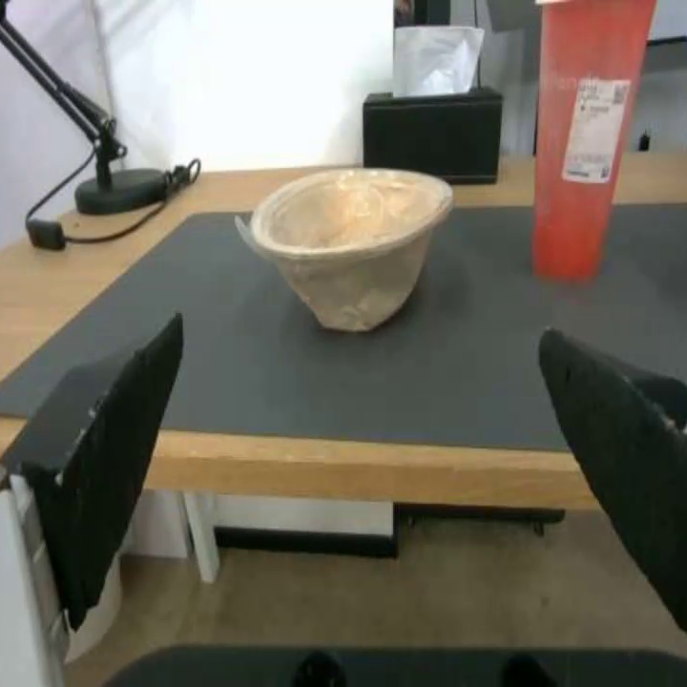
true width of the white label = 0.038 meters
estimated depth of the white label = 0.355 meters
